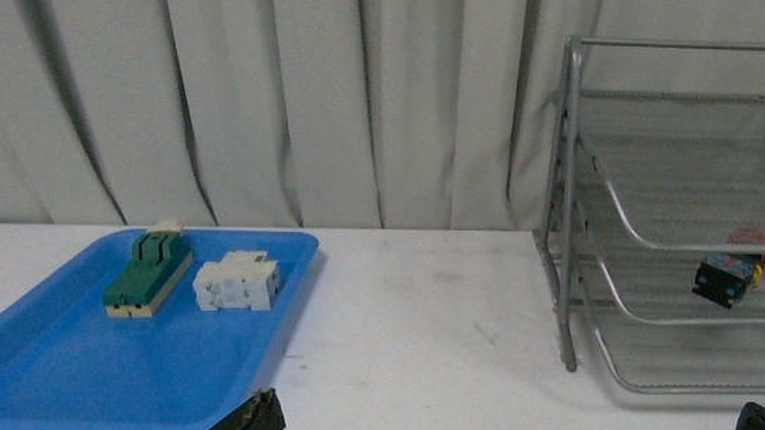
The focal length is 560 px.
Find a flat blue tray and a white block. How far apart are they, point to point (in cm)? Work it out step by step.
Flat blue tray: at (84, 370), depth ≈ 50.3 cm
White block: at (235, 284), depth ≈ 56.6 cm
Gap in the image plane ≈ 13.7 cm
Depth gap = 56.6 - 50.3 = 6.3 cm
Distance = √(gap in the image plane² + depth gap²) = √(13.7² + 6.3²) = 15.1 cm
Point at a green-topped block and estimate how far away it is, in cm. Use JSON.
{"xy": [146, 276], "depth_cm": 58.2}
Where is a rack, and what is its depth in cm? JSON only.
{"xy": [569, 217], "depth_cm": 51.3}
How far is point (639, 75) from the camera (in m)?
0.622
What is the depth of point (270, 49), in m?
0.620
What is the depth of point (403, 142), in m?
0.677
